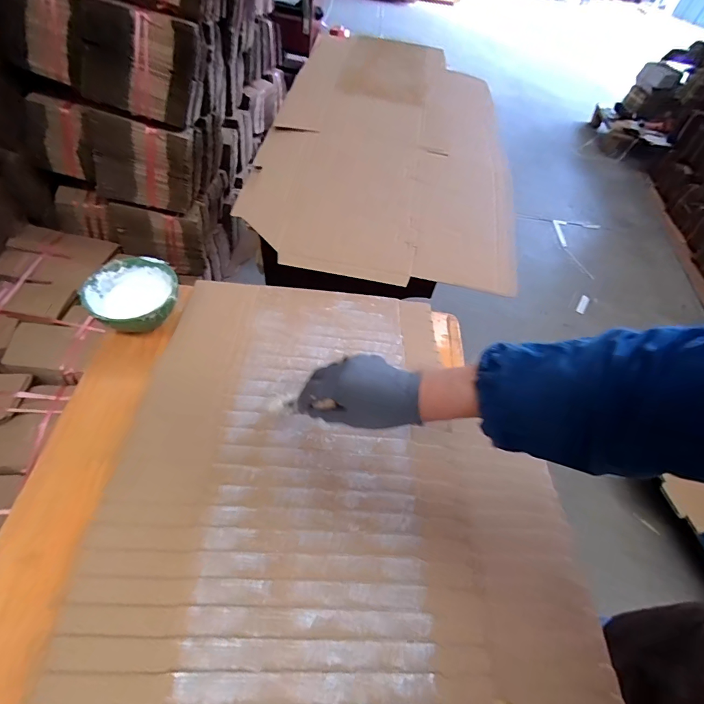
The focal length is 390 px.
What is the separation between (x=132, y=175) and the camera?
3.614ft

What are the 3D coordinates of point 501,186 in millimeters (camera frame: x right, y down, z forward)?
(349, -387, 919)

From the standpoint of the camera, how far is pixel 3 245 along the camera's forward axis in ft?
3.452

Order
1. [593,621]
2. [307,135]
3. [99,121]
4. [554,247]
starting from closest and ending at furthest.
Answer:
1. [593,621]
2. [307,135]
3. [99,121]
4. [554,247]

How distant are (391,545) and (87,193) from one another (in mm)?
1279

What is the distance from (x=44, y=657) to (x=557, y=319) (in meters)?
2.082

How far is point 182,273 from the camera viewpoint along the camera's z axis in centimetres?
135.6

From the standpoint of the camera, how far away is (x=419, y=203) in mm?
844

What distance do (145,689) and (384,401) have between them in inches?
13.39

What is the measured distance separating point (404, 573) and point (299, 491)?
14.8cm

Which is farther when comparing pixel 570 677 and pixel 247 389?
pixel 247 389

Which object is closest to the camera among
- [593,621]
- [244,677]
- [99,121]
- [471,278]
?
[244,677]

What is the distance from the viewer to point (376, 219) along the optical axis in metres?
0.804

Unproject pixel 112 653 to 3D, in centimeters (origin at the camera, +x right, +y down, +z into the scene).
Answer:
(-22.3, 28.1, 36.6)

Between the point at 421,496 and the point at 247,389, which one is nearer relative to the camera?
the point at 421,496

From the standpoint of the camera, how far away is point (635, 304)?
2.071m

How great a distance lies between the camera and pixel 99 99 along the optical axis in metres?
0.963

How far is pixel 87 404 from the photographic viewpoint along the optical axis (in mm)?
555

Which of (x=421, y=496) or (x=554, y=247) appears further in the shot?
(x=554, y=247)

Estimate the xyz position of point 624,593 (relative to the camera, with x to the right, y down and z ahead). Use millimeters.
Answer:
(895, 793, 1289)

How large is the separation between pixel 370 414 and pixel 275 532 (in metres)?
0.173

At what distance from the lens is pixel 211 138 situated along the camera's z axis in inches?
50.93

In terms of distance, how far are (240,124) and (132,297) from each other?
1329 millimetres
